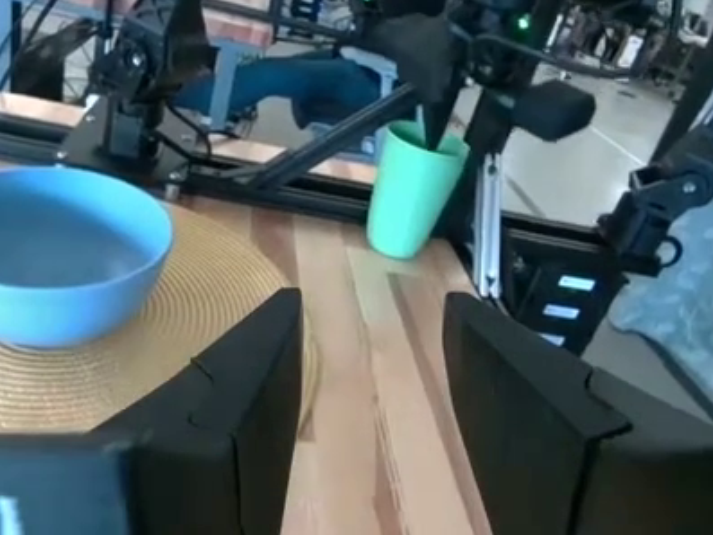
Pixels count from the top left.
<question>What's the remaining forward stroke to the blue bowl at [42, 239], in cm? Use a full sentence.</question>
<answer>The forward distance from the fingertips along the gripper's pointing direction to the blue bowl at [42, 239] is 29.1 cm.</answer>
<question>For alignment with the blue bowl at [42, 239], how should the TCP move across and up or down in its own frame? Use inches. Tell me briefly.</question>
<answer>Shift 8.6 in to the left and 4.0 in down.</answer>
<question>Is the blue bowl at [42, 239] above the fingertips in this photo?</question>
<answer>Yes.</answer>
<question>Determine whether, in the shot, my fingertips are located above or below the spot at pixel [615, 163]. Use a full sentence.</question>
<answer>In the shot, the fingertips are below the spot at pixel [615, 163].</answer>
